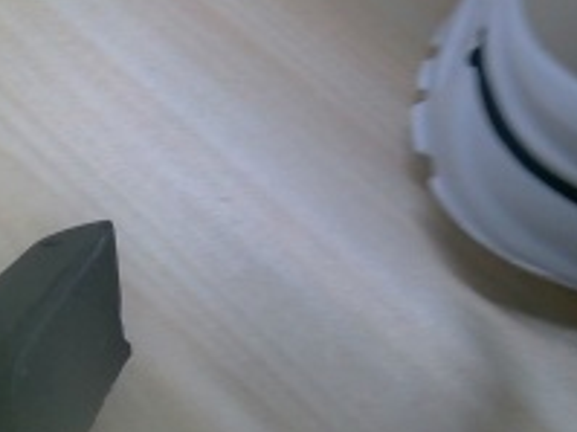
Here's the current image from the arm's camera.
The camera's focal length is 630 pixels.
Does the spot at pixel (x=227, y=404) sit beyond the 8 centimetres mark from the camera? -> Yes.
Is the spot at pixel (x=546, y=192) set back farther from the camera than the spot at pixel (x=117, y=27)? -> No.
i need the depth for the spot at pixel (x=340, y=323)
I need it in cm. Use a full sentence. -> The z-distance from the camera to the spot at pixel (x=340, y=323) is 12.8 centimetres.
